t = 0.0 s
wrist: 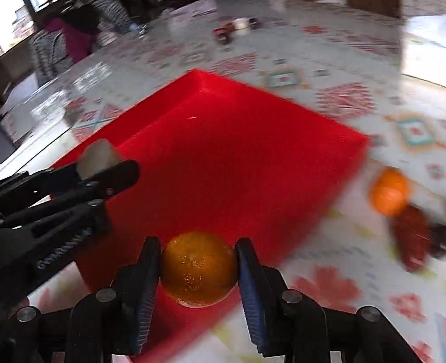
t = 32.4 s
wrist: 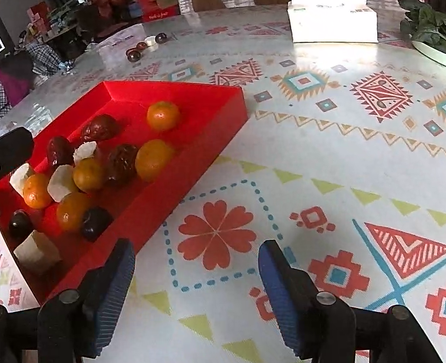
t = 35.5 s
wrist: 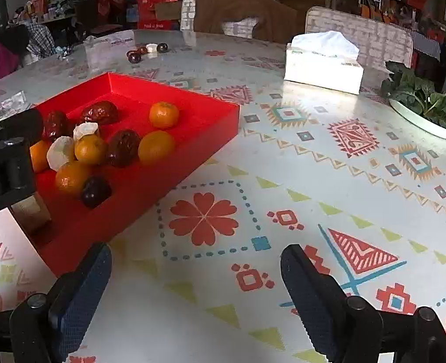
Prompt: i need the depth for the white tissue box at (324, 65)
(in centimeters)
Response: 39.7cm

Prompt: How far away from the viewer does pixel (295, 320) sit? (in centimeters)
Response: 14.6cm

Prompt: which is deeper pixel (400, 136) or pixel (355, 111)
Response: pixel (355, 111)

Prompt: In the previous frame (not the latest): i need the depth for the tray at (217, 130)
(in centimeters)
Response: 21.7cm

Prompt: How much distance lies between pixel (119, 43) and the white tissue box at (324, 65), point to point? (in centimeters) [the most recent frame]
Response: 60.6cm

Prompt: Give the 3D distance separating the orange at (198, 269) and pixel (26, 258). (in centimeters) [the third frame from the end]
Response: 7.3cm

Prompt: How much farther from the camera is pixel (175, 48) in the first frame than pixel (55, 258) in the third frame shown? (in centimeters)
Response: 35.3cm

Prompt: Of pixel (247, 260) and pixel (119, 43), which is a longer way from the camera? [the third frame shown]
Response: pixel (119, 43)

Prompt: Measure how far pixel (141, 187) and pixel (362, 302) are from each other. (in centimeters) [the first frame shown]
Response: 21.4cm

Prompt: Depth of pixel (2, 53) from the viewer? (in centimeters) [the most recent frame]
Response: 73.0cm

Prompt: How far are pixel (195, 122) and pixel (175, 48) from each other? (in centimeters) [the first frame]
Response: 28.7cm

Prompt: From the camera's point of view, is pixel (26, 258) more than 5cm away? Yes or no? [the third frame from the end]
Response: yes

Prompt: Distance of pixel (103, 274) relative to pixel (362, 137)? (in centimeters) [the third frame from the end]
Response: 23.8cm

